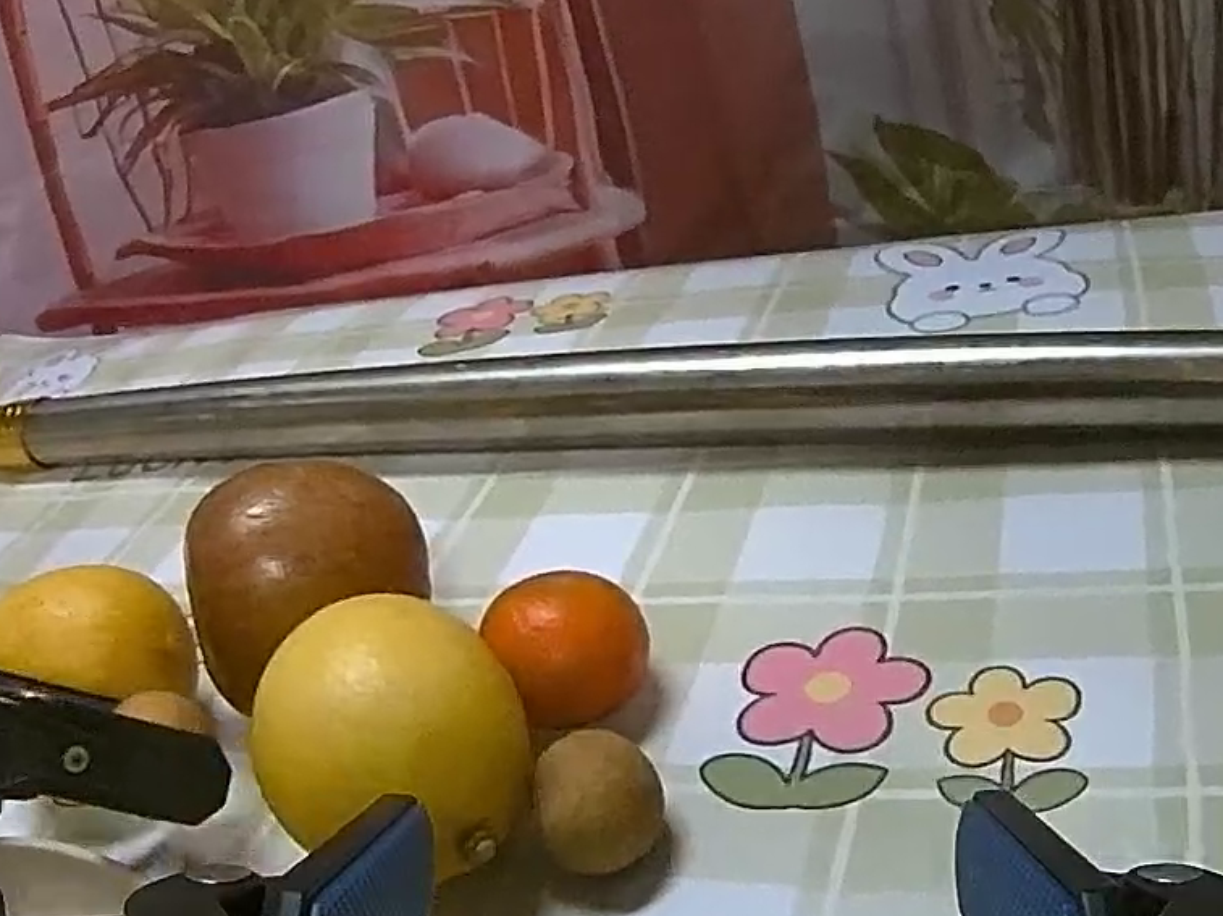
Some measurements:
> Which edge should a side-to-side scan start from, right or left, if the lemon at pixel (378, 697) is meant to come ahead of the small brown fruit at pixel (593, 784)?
left
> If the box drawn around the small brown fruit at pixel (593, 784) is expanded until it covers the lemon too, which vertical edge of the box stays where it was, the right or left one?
right
